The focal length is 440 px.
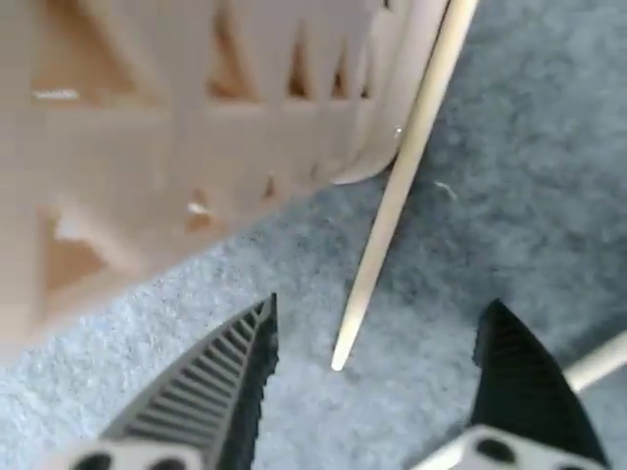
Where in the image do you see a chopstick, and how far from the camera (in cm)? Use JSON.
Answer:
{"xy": [397, 196], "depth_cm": 12.3}

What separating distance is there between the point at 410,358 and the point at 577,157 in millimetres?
72

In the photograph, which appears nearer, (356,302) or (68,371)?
(356,302)

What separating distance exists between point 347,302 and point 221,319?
0.052 meters

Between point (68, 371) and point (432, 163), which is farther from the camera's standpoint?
point (68, 371)

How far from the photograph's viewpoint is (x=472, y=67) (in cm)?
10.8

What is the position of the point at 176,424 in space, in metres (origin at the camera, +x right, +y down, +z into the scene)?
(-0.025, 0.035, 0.081)

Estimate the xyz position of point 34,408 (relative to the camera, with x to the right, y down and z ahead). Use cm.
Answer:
(-15.0, 9.3, 23.9)

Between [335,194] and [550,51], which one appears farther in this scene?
[335,194]

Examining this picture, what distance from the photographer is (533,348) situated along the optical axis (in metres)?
0.099

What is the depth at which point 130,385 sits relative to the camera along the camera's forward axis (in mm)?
198

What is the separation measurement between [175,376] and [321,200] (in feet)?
0.215

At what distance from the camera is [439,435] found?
13.9 cm

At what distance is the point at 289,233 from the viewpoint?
5.60 inches

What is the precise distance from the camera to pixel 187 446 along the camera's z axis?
0.077m

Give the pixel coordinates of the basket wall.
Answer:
(147, 147)

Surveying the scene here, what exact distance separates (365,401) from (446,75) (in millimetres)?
103

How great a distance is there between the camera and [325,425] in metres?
0.158

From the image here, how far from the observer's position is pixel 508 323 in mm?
109
